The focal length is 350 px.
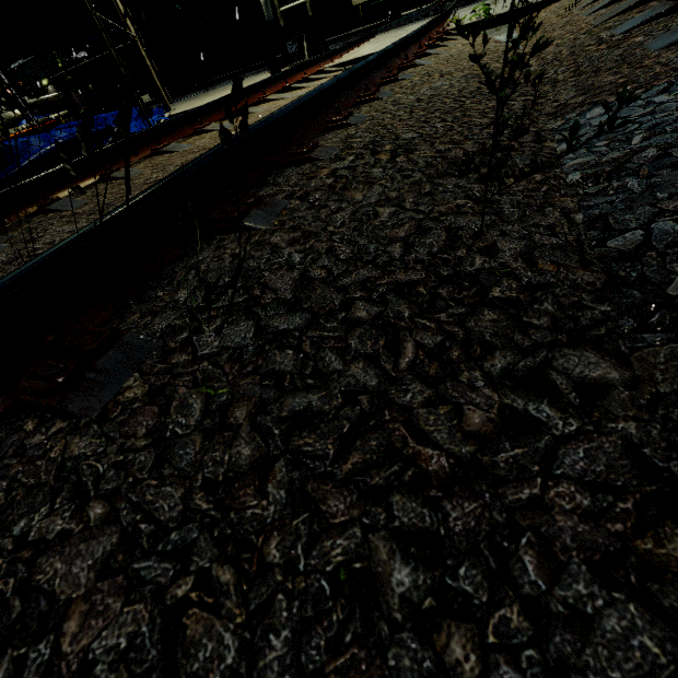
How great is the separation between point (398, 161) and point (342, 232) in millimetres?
608

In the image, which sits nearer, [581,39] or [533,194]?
[533,194]

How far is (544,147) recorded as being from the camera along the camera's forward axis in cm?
138

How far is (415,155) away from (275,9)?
11.6m

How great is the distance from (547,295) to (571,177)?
662 millimetres

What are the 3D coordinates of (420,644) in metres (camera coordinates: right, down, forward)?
(0.09, 0.34, 0.39)

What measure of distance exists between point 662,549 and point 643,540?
0.02 m

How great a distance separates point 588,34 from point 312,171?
268 cm

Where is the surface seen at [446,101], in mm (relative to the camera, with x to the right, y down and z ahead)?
(647, -1430, 2090)

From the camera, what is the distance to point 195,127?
12.1 ft

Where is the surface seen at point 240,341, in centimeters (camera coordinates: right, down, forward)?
(-22, 0, 77)

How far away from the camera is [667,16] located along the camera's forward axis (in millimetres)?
2074

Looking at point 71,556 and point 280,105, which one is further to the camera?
point 280,105

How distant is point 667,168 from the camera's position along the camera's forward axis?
1.02 metres

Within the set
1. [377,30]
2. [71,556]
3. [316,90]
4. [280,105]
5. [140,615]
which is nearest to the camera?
[140,615]

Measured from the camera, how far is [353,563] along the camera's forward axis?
0.45 meters

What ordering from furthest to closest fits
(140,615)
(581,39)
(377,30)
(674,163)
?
(377,30) → (581,39) → (674,163) → (140,615)

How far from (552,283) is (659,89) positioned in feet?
4.43

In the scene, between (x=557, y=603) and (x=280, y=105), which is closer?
(x=557, y=603)

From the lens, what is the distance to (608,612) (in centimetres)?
39

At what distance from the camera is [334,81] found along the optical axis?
7.20 feet

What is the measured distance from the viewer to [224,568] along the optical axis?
46 cm

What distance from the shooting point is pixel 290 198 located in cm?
131
